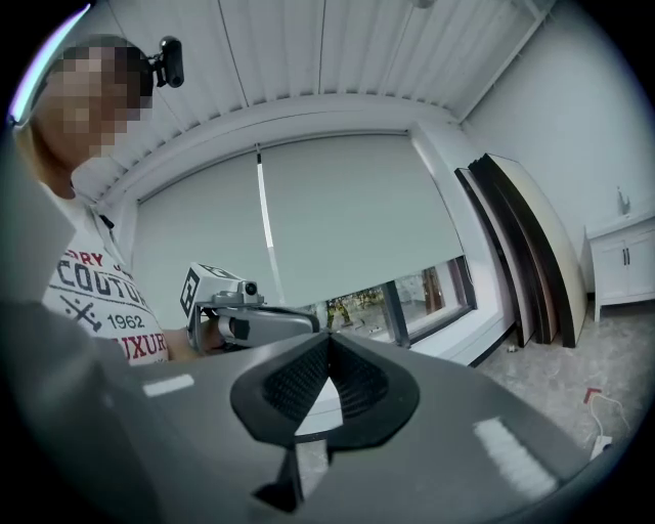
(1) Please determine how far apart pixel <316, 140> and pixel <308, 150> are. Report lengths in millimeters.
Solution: approximately 170 millimetres
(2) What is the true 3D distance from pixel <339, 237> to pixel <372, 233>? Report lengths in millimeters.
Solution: approximately 259 millimetres
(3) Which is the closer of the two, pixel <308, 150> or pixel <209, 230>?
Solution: pixel <209, 230>
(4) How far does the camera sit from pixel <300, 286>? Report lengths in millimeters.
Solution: approximately 1054 millimetres
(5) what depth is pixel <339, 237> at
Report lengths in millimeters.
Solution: approximately 1135 millimetres
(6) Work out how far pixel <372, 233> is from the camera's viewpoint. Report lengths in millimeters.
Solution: approximately 1164 millimetres
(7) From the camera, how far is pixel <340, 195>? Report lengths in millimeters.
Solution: approximately 1198 millimetres
